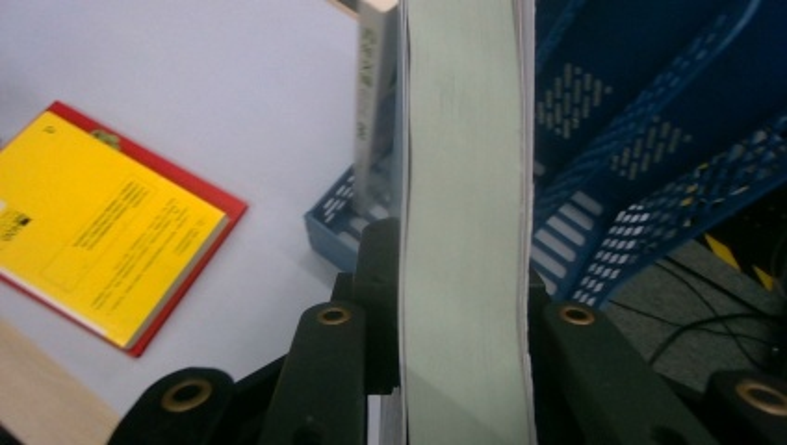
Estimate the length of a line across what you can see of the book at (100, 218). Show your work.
True size ≈ 17.4 cm
Opposite edges: (50, 305), (142, 147)
Size in the image = √((142 − 50)² + (305 − 147)²) = 183 px
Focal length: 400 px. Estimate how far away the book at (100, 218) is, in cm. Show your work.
Depth = focal length × true size ÷ size in the image = 400 × 17.4 ÷ 183 = 38.0 cm
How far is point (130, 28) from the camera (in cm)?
48.8
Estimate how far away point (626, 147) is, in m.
0.404
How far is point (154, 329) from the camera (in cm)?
37.1
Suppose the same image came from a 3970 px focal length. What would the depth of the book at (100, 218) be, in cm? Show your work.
Depth = focal length × true size ÷ size in the image = 3970 × 17.4 ÷ 183 = 377.5 cm
